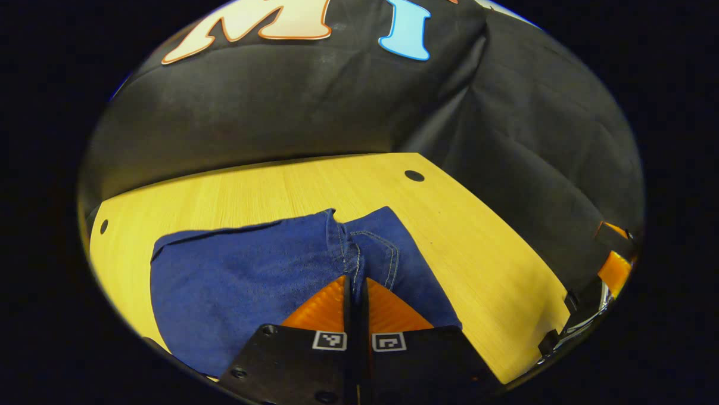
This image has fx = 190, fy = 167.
1. Give me the depth of pixel <398, 303>. [mm] Reply in plain English.
I'd say 98 mm.
2. Length of the straight line joining the blue jeans seen at <248, 280> and pixel <405, 204>? [mm] Reply in plain English.
Around 274 mm, point to point.
3. camera to pixel <405, 204> distance pls
[mm] Reply in plain English.
329 mm from the camera.
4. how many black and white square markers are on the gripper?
two markers
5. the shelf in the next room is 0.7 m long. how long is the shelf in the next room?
the shelf in the next room is 0.7 m long.
6. Estimate the distance between the camera and the blue jeans seen at <248, 280>. [mm] Reply in plain English.
About 151 mm from the camera.
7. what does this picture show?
a gripper with orange fingertips is over a piece of blue denim clothing on a light wooden table, with a black cloth and big letters behind it.
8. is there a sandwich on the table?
no, there's no sandwich on the table.
